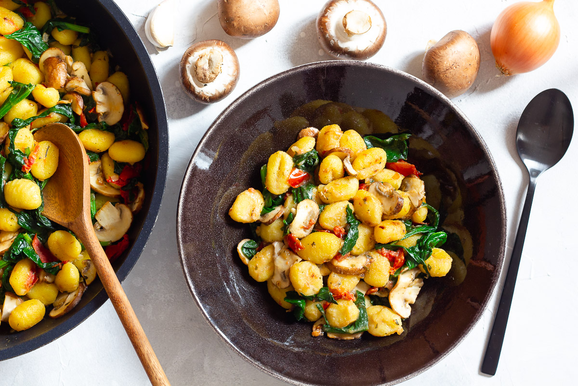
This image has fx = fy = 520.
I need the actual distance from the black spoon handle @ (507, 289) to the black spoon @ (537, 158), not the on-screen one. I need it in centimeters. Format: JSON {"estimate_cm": 9.6}
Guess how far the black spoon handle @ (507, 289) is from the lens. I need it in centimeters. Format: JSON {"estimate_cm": 36.8}
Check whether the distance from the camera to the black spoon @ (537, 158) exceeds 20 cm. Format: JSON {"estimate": true}
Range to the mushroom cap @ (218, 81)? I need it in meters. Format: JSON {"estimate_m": 0.347}
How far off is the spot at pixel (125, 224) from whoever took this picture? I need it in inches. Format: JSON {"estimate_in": 12.8}
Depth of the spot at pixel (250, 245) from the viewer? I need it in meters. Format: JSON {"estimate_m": 0.340}
